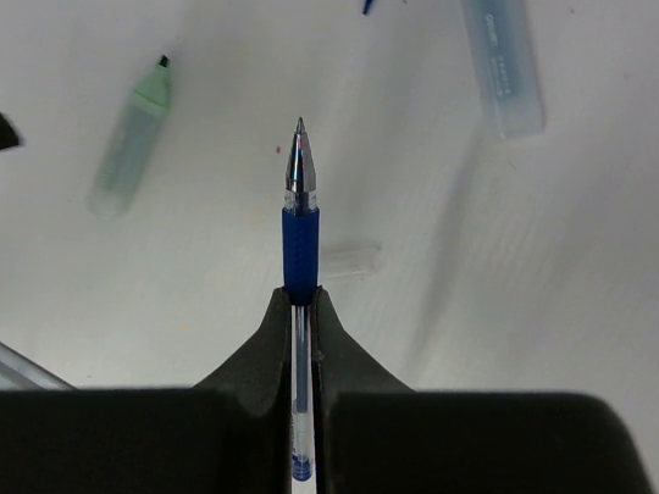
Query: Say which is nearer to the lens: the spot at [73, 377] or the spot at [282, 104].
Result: The spot at [282, 104].
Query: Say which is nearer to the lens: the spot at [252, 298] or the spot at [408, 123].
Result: The spot at [408, 123].
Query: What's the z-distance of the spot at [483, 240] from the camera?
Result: 9 in.
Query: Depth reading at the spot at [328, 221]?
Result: 10 in.
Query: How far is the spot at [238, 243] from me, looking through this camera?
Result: 11 in.
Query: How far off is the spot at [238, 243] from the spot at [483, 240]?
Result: 5 in.
